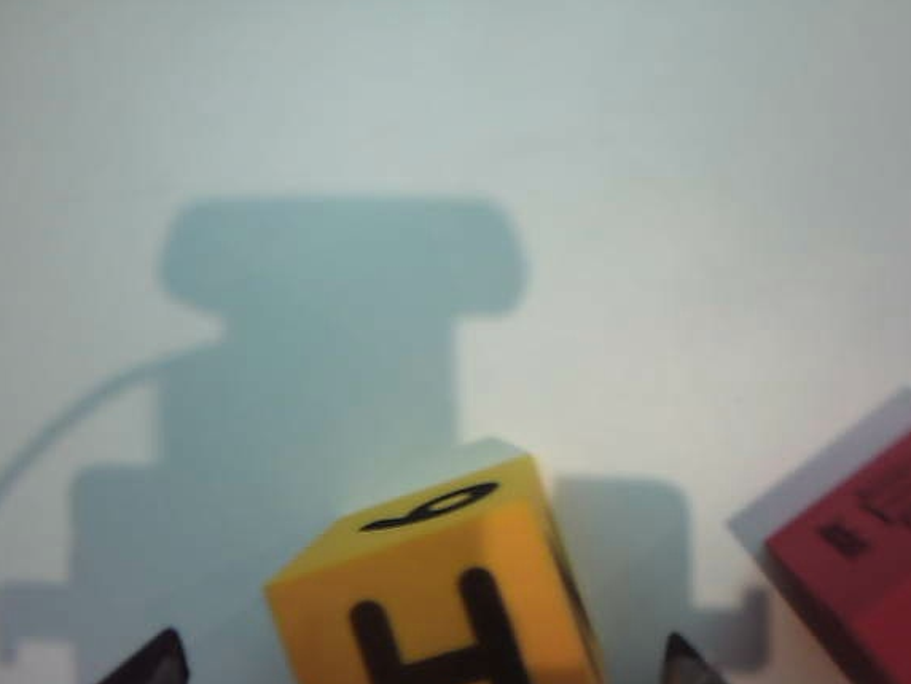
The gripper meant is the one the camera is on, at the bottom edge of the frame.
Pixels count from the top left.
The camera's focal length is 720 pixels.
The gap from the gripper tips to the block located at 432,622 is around 2.1 centimeters.
